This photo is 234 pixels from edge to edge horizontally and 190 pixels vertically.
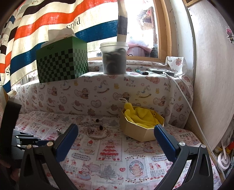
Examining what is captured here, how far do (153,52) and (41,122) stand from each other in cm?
61.6

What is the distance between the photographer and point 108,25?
225 millimetres

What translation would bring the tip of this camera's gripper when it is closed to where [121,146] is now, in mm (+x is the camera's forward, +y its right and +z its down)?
(60, 11, 75)

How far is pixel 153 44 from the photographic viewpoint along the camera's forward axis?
0.39 m

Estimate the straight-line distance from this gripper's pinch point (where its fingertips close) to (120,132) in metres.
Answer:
0.12

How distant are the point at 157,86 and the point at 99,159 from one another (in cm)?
25.7

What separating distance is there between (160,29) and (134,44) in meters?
0.17

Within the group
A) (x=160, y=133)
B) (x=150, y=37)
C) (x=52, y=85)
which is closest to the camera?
(x=160, y=133)

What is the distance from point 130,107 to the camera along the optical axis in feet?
0.78

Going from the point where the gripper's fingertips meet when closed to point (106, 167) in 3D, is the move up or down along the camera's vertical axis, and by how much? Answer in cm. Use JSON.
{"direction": "down", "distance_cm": 9.8}

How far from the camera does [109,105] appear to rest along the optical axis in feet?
0.97

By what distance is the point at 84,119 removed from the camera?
0.29m

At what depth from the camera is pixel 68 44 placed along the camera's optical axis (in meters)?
0.20

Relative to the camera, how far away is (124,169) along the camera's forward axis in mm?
132

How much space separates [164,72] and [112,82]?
0.18 metres

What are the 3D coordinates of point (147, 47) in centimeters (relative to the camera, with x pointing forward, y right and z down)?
(39.8, 16.6, -27.3)

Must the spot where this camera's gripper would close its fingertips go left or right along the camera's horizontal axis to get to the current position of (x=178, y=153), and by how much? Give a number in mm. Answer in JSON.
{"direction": "right", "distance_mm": 51}

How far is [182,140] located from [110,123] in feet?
0.79

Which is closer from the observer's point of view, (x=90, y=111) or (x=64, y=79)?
(x=64, y=79)

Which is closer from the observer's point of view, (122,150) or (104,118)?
(122,150)

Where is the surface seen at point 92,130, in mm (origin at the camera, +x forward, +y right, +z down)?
(244, -71, 93)

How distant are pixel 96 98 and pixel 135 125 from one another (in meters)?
0.16

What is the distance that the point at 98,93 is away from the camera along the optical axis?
282 millimetres

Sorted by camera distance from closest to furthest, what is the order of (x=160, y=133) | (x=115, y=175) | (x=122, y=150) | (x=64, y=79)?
1. (x=160, y=133)
2. (x=115, y=175)
3. (x=122, y=150)
4. (x=64, y=79)

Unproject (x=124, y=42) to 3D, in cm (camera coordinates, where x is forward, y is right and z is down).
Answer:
(25.3, 2.7, -18.7)

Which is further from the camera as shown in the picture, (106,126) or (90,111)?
(90,111)

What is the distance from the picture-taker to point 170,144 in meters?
0.06
